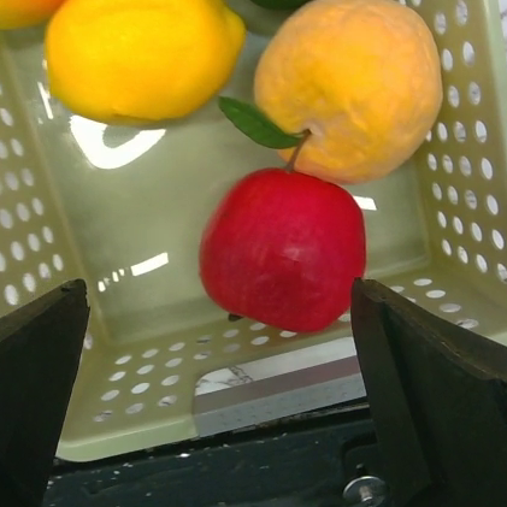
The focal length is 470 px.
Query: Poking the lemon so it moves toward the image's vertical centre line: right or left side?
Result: left
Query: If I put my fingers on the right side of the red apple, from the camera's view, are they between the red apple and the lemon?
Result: no
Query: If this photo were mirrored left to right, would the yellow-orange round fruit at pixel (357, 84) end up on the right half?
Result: no
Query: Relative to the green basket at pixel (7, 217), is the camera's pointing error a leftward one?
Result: no
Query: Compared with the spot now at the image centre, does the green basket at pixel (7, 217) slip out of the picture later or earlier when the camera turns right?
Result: earlier
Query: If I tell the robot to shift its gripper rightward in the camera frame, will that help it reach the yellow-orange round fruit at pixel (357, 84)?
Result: yes
